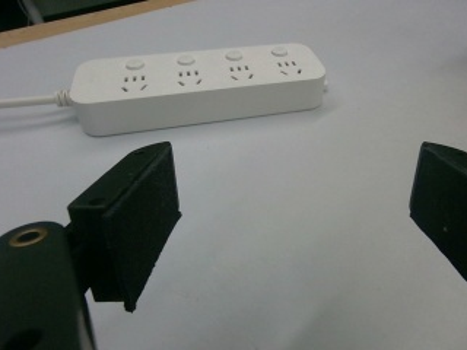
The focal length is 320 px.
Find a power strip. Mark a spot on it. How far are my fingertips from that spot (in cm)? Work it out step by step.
Where the fingertips would meet: at (287, 161), depth ≈ 10.8 cm
Power strip: at (142, 92), depth ≈ 23.9 cm
Forward = object depth − fingertip depth = 23.9 − 10.8 = 13.1 cm
Right of the fingertips ≈ -10.4 cm
Down from the fingertips ≈ -5.8 cm
Straight-line distance = √(forward² + right² + down²) = √(13.1² + (-10.4)² + (-5.8)²) = 17.7 cm
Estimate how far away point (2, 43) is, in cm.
38.6
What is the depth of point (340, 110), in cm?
28.7
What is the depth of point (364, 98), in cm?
30.2
